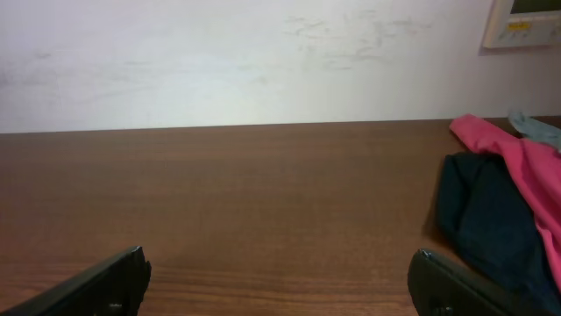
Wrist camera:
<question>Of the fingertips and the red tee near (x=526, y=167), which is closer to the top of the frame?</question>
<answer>The red tee near (x=526, y=167) is nearer the top of the frame than the fingertips.</answer>
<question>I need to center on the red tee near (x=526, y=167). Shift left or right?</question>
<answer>Confirmed: right.</answer>
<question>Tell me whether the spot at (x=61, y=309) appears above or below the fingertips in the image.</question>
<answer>In the image, the spot at (x=61, y=309) is below the fingertips.</answer>
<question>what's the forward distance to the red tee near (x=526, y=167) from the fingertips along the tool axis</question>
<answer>9.8 in.</answer>
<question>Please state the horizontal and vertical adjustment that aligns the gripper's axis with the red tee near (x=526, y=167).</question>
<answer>Shift 12.3 in right and 3.5 in down.</answer>
